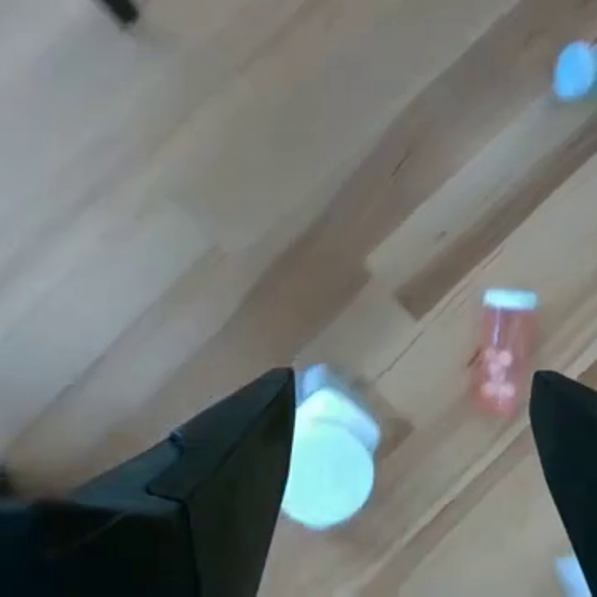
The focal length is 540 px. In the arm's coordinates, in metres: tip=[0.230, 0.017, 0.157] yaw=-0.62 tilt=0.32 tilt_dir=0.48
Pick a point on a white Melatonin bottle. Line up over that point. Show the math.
White Melatonin bottle: pixel (327, 456)
Where the gripper would land: (346, 317)
Error right in the picture ≈ -0.015 m
Error up in the picture ≈ -0.044 m
Picture right, in the arm's axes = (cos(yaw), sin(yaw)) = (cos(-0.62), sin(-0.62)) = (0.814, -0.581)
Picture up, in the arm's axes = (-sin(yaw), cos(yaw)) = (0.581, 0.814)
Move = error right * picture right + error up * picture up = -0.015 * (0.814, -0.581) + (-0.044) * (0.581, 0.814) = (-0.038, -0.027) m
New position = tip + move = (0.230, 0.017) + (-0.038, -0.027) = (0.192, -0.010) m
Length of the move = sqrt((-0.038)^2 + (-0.027)^2) = 0.047 m
Lined up before the move (within 0.02 m)? 0.047 >= 0.02, so no
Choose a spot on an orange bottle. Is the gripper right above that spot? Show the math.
Orange bottle: pixel (499, 347)
Where the gripper would land: (346, 317)
Error right in the picture ≈ 0.082 m
Error up in the picture ≈ -0.017 m
Picture right, in the arm's axes = (cos(yaw), sin(yaw)) = (cos(-0.62), sin(-0.62)) = (0.814, -0.581)
Picture up, in the arm's axes = (-sin(yaw), cos(yaw)) = (0.581, 0.814)
Move = error right * picture right + error up * picture up = 0.082 * (0.814, -0.581) + (-0.017) * (0.581, 0.814) = (0.057, -0.061) m
New position = tip + move = (0.230, 0.017) + (0.057, -0.061) = (0.287, -0.044) m
Length of the move = sqrt(0.057^2 + (-0.061)^2) = 0.083 m
Lined up (within 0.02 m)? 0.083 >= 0.02, so no
